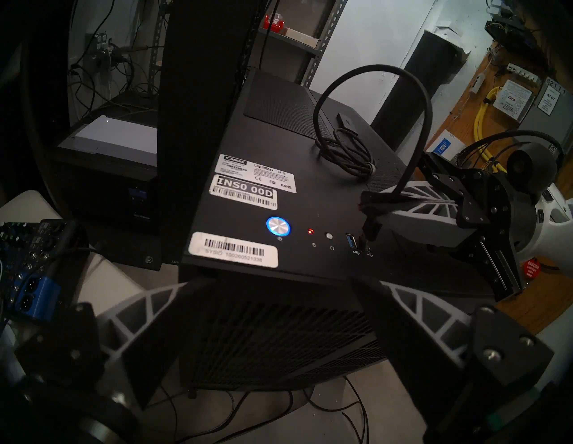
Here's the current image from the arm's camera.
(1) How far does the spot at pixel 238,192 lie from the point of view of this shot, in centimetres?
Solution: Approx. 16.1 centimetres
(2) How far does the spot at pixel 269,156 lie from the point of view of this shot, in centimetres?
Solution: Approx. 21.7 centimetres
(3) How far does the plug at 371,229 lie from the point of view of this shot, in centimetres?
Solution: Approx. 15.6 centimetres
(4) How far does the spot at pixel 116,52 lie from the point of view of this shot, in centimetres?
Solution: Approx. 92.7 centimetres
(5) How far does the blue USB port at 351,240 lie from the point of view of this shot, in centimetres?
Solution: Approx. 17.1 centimetres
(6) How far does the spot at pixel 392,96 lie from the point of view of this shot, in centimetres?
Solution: Approx. 145.7 centimetres
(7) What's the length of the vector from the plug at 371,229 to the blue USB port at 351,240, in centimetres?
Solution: Approx. 2.0 centimetres
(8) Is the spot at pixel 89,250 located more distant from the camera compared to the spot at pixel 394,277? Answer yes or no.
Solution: Yes
